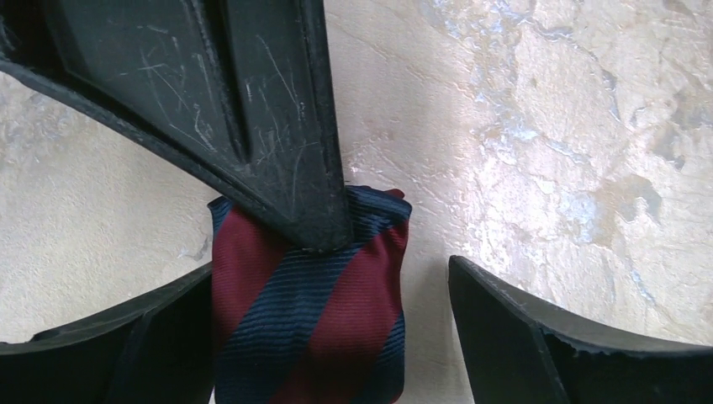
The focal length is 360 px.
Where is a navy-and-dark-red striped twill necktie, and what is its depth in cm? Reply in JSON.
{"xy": [308, 313], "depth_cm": 9.6}
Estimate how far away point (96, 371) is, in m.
0.068
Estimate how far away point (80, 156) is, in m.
0.169
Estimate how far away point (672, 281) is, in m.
0.156
